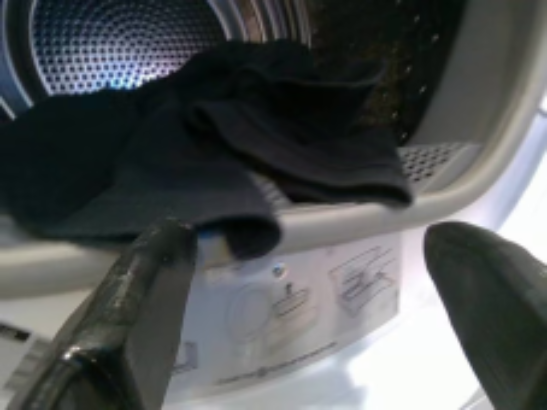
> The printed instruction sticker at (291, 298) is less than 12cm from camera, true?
No.
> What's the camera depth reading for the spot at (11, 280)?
About 12.6cm.
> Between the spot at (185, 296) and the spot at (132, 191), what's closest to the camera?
The spot at (185, 296).
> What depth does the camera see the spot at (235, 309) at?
About 16.0cm.
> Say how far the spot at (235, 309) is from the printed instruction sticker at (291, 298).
About 2.9cm.
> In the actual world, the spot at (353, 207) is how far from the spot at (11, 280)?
About 14.5cm.
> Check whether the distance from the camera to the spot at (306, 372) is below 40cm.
Yes.
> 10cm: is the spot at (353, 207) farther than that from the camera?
Yes.
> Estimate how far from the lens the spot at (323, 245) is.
About 17.0cm.
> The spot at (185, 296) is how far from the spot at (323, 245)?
About 9.2cm.
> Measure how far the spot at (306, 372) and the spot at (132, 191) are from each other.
About 13.2cm.
